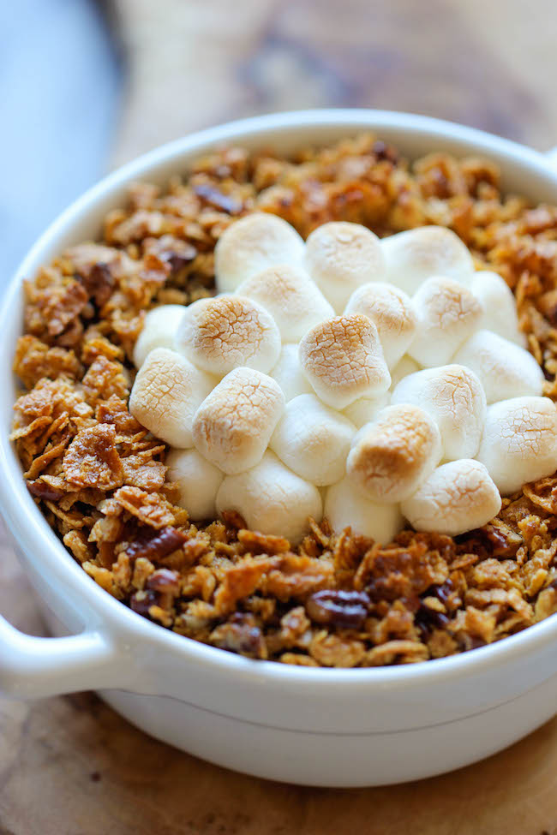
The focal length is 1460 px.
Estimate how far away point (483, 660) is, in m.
0.202
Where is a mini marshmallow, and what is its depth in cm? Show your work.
Pixel: (238, 420)
Opposite edges: (215, 466), (261, 373)
Size in the image = √((261 − 215)² + (466 − 373)²) = 104 px
True size ≈ 1.6 cm
Distance from the camera = focal length × true size ÷ size in the image = 1460 × 1.6 ÷ 104 = 22.5 cm
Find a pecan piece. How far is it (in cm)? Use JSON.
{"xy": [338, 608], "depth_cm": 20.9}
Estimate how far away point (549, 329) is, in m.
0.249
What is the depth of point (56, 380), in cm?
24.1
